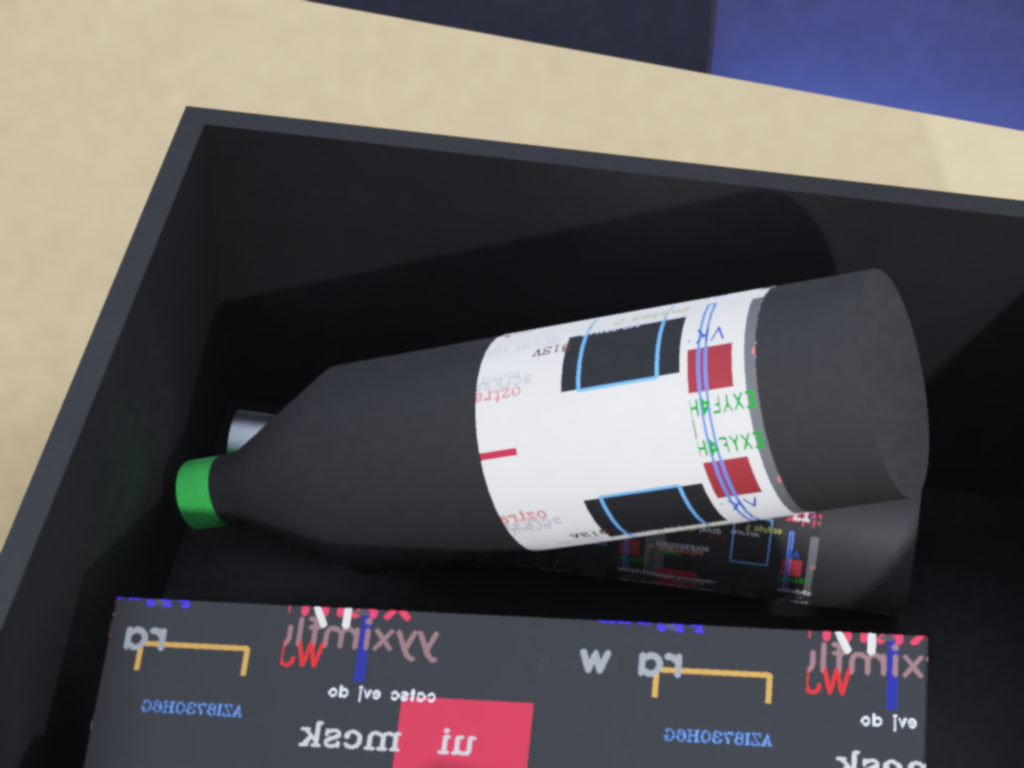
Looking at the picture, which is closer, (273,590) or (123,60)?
(273,590)

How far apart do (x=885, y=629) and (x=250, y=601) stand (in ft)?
0.915

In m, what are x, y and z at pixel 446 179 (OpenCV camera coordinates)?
(-0.028, -0.088, 1.044)

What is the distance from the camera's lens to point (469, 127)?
1316mm

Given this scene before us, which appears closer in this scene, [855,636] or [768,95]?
[855,636]

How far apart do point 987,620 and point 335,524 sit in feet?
0.982

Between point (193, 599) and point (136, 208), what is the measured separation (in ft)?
0.895

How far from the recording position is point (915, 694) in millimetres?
855

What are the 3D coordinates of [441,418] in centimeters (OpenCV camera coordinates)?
(-2.8, 1.3, 95.1)

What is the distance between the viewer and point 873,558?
102.3cm

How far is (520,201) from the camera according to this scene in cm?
104.6

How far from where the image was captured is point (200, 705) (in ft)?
2.901

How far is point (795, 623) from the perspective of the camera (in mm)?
1067

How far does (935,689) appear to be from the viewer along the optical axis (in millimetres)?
1042

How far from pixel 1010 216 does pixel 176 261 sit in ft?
1.144

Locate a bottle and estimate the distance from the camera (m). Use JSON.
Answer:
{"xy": [590, 431], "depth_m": 0.923}

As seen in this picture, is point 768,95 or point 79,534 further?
point 768,95

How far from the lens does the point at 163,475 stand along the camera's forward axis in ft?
3.438
